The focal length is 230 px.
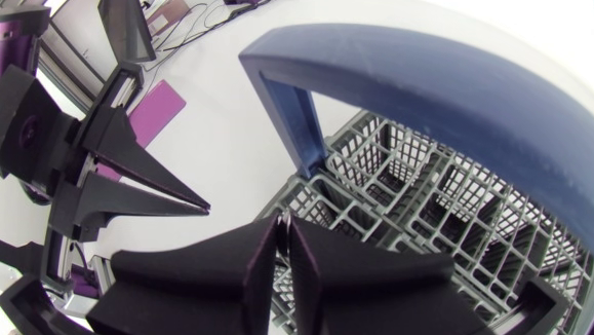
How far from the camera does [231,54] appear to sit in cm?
50.2

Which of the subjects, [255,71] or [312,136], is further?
[312,136]

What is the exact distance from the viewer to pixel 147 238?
1.008 feet

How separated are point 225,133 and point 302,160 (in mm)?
277

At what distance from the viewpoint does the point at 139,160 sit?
10.8cm

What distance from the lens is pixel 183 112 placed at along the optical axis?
0.44 meters

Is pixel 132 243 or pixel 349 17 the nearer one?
pixel 132 243

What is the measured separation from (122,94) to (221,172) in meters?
0.21

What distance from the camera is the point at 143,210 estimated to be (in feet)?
0.35

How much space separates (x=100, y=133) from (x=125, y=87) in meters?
0.05

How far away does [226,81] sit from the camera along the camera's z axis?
44.4 cm

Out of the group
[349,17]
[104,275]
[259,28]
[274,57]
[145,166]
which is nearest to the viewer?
[274,57]

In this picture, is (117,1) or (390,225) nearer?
(390,225)

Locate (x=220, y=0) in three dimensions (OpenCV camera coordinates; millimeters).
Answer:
(-373, -826, 895)

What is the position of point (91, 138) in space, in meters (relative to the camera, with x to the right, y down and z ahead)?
(-0.117, -0.015, 0.094)

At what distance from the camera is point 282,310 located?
10.4 centimetres

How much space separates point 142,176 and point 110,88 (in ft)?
0.23

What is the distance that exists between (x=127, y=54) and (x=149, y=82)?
0.854ft

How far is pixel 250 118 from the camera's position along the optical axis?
361 mm

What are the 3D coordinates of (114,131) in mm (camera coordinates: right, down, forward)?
(-101, -19, 100)

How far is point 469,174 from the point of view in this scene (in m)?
0.10

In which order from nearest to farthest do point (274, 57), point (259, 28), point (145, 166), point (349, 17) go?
point (274, 57), point (145, 166), point (349, 17), point (259, 28)

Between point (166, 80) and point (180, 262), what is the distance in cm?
69.3
